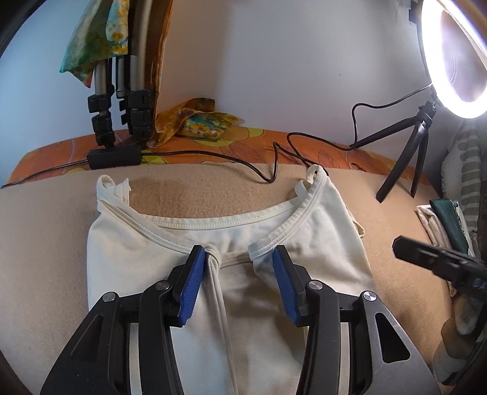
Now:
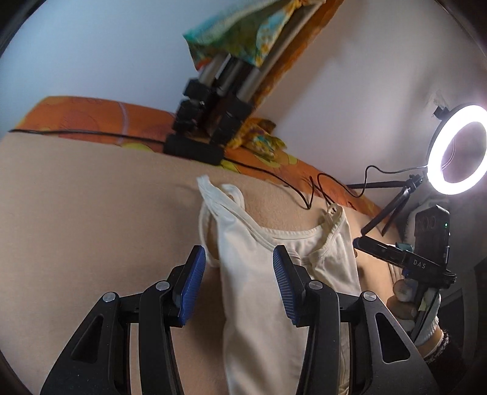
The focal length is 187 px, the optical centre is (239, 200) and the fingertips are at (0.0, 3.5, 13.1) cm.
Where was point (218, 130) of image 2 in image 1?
[134, 129]
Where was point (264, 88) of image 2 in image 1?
[156, 68]
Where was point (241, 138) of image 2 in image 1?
[172, 128]
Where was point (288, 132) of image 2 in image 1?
[233, 102]
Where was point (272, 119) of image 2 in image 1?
[206, 96]
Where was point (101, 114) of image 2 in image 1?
[57, 154]
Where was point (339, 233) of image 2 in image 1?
[320, 206]
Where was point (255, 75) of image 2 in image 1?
[134, 61]
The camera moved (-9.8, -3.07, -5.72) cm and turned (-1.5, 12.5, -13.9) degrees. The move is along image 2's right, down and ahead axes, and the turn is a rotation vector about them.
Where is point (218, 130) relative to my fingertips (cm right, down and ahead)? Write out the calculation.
Match in image 1: (134, 129)
Lens distortion: too large to triangulate
Estimated depth ≈ 19.4 cm
Right of the camera ≈ -2.4 cm
Down from the camera ≈ -7.7 cm
From the fingertips = (right, down, depth) − fingertips = (-2.4, -7.7, 19.4) − (0.0, 3.5, 13.1) = (-2.4, -11.2, 6.3) cm
Between the fingers? no
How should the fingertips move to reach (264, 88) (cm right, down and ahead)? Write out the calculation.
Match in image 1: (156, 68)
Lens distortion: too large to triangulate
Estimated depth ≈ 16.8 cm
Right of the camera ≈ 2.5 cm
Down from the camera ≈ -11.7 cm
From the fingertips = (right, down, depth) − fingertips = (2.5, -11.7, 16.8) − (0.0, 3.5, 13.1) = (2.5, -15.2, 3.7) cm
Between the fingers? no
